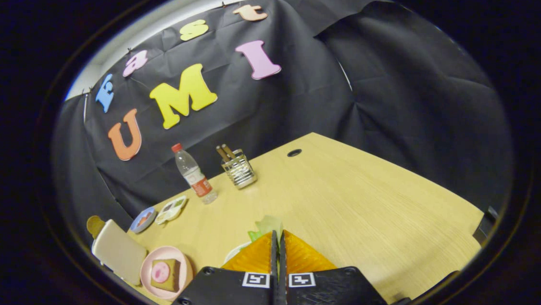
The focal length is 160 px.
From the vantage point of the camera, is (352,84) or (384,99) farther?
(352,84)

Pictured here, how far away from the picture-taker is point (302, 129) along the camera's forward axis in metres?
0.852

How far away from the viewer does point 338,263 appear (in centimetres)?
13.8

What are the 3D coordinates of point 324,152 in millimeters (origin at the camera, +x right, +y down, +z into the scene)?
(182, -3, 504)

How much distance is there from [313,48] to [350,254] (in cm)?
100.8

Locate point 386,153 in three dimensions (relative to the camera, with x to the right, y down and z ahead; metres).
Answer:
(0.600, -0.006, 0.639)

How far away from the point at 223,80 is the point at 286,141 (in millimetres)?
538

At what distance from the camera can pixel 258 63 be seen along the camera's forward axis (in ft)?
2.367

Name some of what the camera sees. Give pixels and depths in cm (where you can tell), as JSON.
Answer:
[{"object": "water bottle", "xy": [195, 175]}, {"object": "pink plate", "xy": [184, 262]}, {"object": "toaster", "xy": [118, 250]}, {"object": "wooden counter", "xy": [357, 199], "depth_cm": 24.3}, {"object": "white tray", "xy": [234, 252]}, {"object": "leafy greens", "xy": [267, 226]}]

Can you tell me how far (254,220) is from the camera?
0.313 m

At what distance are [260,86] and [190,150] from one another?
0.548 metres

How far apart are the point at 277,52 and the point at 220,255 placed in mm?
1020

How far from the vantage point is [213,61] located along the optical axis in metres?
0.694

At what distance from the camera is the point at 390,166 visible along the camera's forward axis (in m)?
0.276

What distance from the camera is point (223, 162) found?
1.510ft

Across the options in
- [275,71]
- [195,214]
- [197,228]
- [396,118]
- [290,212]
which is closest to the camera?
[290,212]

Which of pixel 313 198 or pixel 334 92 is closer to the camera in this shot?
pixel 313 198

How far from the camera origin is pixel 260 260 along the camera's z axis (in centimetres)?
8.2
